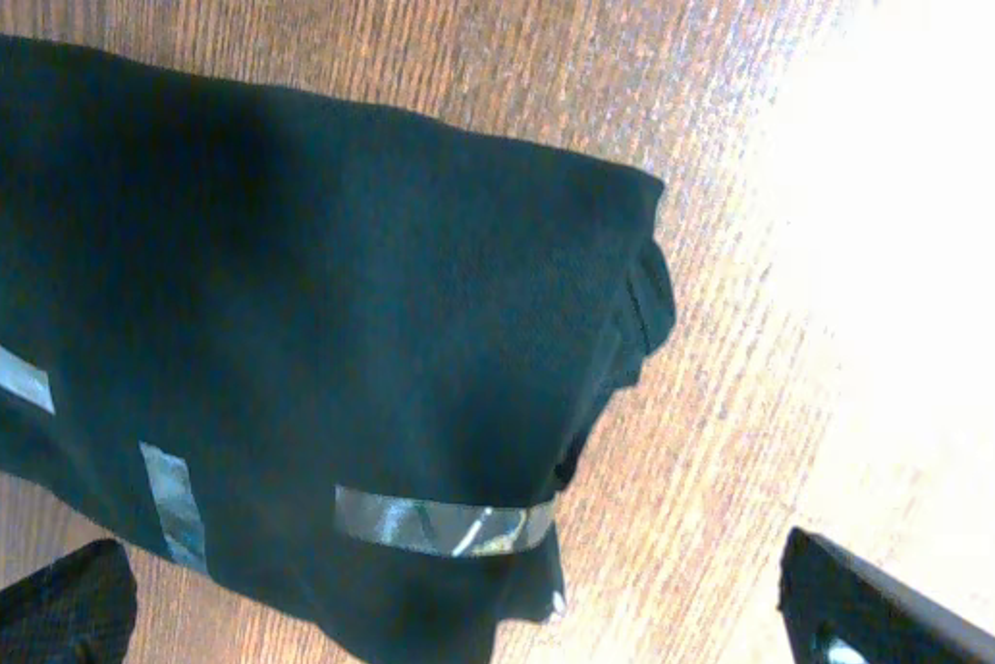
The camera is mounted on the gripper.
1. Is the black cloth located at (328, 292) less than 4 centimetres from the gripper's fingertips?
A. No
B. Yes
A
